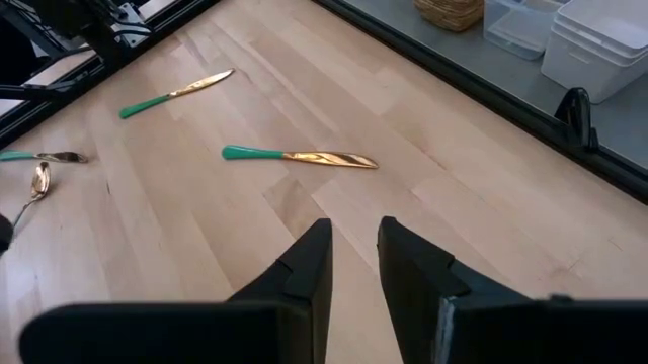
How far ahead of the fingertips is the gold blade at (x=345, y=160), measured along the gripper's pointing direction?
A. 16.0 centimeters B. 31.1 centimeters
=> B. 31.1 centimeters
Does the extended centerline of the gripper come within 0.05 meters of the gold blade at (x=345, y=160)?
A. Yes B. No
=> B. No
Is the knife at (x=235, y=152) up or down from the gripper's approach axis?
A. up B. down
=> B. down
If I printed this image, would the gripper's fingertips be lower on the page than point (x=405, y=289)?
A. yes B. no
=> B. no
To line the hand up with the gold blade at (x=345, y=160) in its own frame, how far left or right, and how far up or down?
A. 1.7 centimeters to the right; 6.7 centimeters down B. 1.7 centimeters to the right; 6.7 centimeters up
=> A. 1.7 centimeters to the right; 6.7 centimeters down
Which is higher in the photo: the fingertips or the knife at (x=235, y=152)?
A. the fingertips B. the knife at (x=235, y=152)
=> B. the knife at (x=235, y=152)
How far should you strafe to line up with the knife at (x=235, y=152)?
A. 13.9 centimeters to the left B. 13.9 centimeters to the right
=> A. 13.9 centimeters to the left
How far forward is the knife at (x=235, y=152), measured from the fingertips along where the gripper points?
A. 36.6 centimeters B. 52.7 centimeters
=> A. 36.6 centimeters
